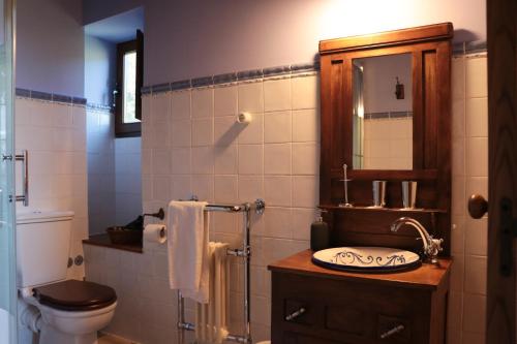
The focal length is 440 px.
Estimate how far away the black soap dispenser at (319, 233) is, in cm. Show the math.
Opposite edges: (319, 211), (319, 250)
True span ≈ 16.3 cm
Span in the image = 250 - 211 = 39 px
Depth = focal length * true span / span in the image = 440 * 16.3 / 39 = 183.9 cm
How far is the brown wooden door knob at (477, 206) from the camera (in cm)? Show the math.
Opposite edges: (477, 194), (477, 219)
True span ≈ 5.6 cm
Span in the image = 219 - 194 = 25 px
Depth = focal length * true span / span in the image = 440 * 5.6 / 25 = 98.6 cm
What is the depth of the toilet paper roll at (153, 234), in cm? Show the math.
Opposite edges: (143, 233), (165, 233)
True span ≈ 11.1 cm
Span in the image = 165 - 143 = 22 px
Depth = focal length * true span / span in the image = 440 * 11.1 / 22 = 222.0 cm
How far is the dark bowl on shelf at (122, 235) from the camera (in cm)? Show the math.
Opposite edges: (106, 233), (142, 235)
True span ≈ 22.0 cm
Span in the image = sqrt((142 - 106)^2 + (235 - 233)^2) = 36 px
Depth = focal length * true span / span in the image = 440 * 22.0 / 36 = 268.9 cm
